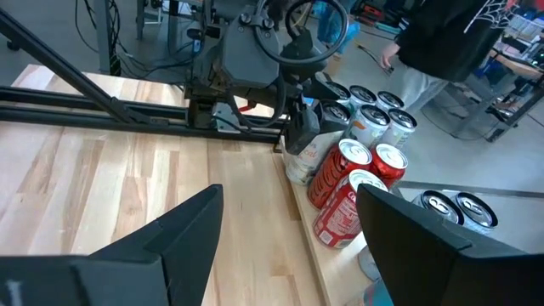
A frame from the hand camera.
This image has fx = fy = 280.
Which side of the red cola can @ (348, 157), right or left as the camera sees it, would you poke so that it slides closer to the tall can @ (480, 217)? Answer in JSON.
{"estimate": "left"}
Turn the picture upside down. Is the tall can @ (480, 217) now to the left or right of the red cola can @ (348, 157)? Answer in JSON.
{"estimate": "left"}
